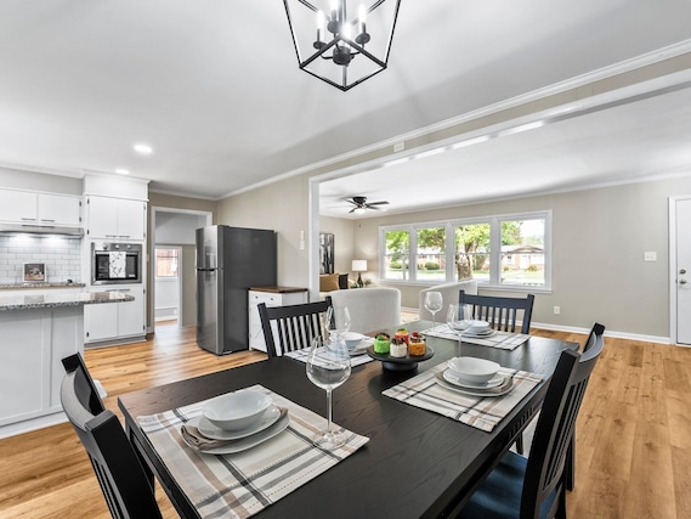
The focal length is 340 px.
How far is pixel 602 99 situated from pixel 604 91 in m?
0.05

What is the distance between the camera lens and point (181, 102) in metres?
2.72

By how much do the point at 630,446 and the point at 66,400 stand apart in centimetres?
293

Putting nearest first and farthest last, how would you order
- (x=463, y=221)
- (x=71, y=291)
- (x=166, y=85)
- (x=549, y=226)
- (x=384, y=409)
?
(x=384, y=409)
(x=166, y=85)
(x=71, y=291)
(x=549, y=226)
(x=463, y=221)

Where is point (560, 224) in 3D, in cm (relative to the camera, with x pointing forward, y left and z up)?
(551, -364, 59)

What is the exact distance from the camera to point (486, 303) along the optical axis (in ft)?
7.42

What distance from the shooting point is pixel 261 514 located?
0.61 metres

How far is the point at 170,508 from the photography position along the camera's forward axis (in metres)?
1.65

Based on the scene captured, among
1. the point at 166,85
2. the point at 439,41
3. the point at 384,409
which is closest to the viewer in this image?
the point at 384,409

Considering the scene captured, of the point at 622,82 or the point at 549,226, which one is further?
the point at 549,226

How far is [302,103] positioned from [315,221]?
5.97ft

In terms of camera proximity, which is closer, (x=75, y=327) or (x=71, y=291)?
(x=75, y=327)

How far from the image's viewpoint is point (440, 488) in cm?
67

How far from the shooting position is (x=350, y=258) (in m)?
9.11

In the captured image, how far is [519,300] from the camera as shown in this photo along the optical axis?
6.85 feet

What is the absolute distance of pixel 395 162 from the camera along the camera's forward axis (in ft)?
11.1

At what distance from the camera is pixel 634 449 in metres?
2.06

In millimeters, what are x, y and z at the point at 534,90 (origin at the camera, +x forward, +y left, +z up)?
(2316, -1345, 1193)

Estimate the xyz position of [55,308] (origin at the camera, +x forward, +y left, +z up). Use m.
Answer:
(2.48, 2.04, -0.34)

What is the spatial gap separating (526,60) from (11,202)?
5.72m

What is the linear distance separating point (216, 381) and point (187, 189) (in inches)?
203

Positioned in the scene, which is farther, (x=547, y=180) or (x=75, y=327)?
(x=547, y=180)

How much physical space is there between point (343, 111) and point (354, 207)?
14.4ft
